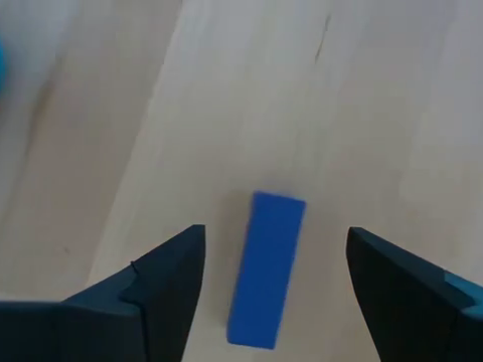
how far forward along the approach axis is the small blue-purple block at (x=268, y=269) relative to the finger tips
Report lengths in inches. Use a full sentence. The approach-axis offset between the TCP and the small blue-purple block at (x=268, y=269) is 1.7 inches.
What's the vertical misalignment between the gripper heading and the small blue-purple block at (x=268, y=269), seen in the wrist cam (inches)? Use a full sentence. The up/down move of the end effector in its own frame that lines it up with the small blue-purple block at (x=268, y=269) is 1.7 inches down.
